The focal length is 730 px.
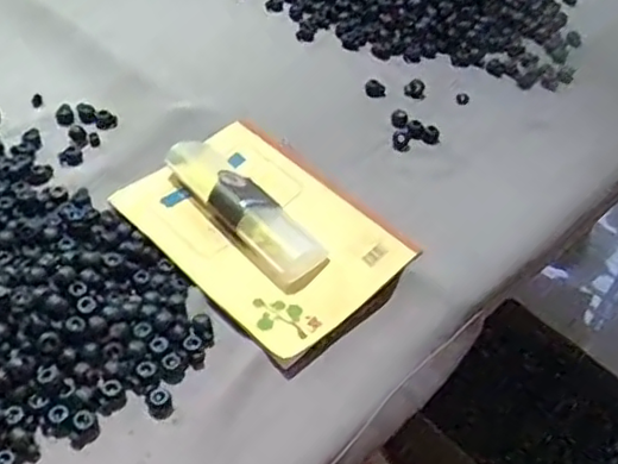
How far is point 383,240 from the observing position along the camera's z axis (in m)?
0.555

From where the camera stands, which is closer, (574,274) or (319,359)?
(319,359)

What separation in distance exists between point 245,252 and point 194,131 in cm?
15.7

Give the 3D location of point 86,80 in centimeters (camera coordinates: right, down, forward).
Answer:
(-20.9, -14.2, 69.2)

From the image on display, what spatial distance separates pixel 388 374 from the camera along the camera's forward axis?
0.503 metres

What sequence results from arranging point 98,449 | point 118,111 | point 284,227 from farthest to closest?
point 118,111, point 284,227, point 98,449

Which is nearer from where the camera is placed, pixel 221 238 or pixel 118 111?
pixel 221 238

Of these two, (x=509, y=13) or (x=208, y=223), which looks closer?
(x=208, y=223)

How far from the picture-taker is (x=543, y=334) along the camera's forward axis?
3.084ft

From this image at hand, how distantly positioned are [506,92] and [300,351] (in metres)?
0.407

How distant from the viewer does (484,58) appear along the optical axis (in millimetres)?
765

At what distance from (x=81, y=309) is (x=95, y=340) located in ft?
0.084

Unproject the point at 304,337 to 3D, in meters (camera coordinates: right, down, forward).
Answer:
(-0.003, 0.073, 0.509)

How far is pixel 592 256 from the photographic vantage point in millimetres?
1572

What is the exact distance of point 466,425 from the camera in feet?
3.022

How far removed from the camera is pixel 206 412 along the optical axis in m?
0.476

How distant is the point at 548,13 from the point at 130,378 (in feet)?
2.144

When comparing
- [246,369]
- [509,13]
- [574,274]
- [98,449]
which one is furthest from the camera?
[574,274]

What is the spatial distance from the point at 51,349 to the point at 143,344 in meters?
0.058

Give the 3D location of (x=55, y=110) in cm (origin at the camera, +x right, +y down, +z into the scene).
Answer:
(-23.1, -11.1, 67.2)

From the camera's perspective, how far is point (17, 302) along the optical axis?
0.489 meters

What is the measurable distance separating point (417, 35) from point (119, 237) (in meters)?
0.391

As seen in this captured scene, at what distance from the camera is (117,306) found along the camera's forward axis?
0.513 m
